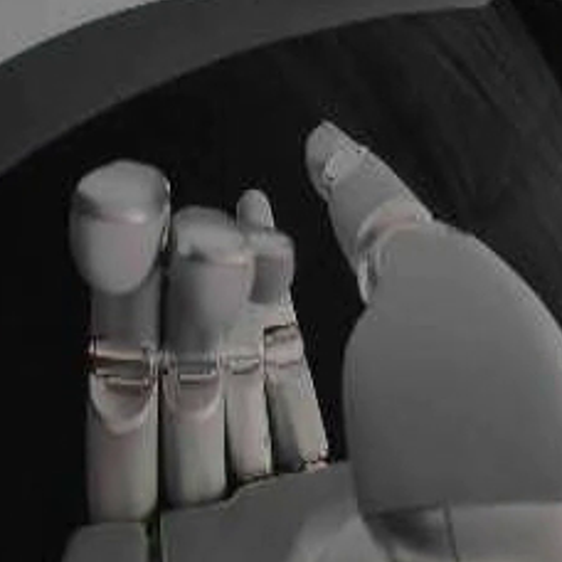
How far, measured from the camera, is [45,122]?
16.0cm

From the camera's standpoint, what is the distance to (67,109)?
0.548ft

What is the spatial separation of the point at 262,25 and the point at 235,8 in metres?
0.04

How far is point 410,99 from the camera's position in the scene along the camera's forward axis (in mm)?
1077

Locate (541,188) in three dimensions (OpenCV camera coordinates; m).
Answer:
(1.235, -0.359, 1.251)

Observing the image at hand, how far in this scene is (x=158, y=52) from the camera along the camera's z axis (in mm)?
186

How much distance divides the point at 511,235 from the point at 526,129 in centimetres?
58.5

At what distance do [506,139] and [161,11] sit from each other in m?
1.57

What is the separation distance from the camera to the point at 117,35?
0.502 feet

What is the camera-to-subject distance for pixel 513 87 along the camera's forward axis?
1.34 metres

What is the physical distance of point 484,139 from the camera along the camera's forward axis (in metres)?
1.17

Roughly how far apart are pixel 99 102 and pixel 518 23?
2470 mm

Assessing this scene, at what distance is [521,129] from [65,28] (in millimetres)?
1794

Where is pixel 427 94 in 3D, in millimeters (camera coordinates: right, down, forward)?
(550, -578, 1113)

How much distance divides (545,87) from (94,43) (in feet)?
7.67

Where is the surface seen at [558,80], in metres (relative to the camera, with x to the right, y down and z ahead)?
(1.846, -1.112, 1.579)

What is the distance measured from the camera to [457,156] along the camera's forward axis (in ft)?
3.61

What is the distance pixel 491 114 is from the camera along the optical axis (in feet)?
4.03
